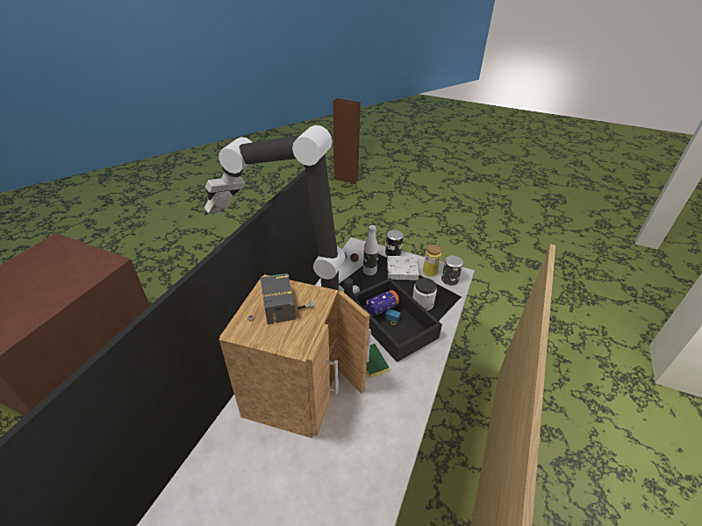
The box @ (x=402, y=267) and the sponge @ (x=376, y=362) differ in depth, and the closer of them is the sponge.
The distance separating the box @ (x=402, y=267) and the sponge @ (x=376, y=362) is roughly fifty-one centimetres.
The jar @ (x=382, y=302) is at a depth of one hundred fifty-five centimetres.
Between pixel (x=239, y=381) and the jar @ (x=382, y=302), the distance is sixty-one centimetres.
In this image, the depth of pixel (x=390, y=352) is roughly one hundred forty-six centimetres.
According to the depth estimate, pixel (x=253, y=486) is one hundred thirteen centimetres from the camera.
